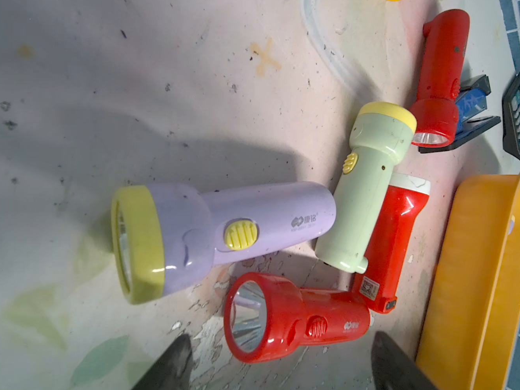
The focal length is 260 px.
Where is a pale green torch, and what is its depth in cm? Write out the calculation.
Position in the image: (366, 196)
Endpoints: (337, 268), (392, 104)
Size in pixels = √((392 - 337)² + (268 - 104)²) = 173 px
Real size ≈ 11.9 cm
Depth = focal length · real size / size in pixels = 260 · 11.9 / 173 = 17.9 cm
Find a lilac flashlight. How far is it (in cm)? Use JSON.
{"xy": [231, 232], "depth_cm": 12.0}
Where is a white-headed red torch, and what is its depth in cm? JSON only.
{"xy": [390, 245], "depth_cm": 23.0}
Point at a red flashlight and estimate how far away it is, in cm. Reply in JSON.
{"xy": [292, 318], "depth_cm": 14.7}
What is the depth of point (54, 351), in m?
0.117
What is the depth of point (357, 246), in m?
0.192
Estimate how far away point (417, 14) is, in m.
0.268
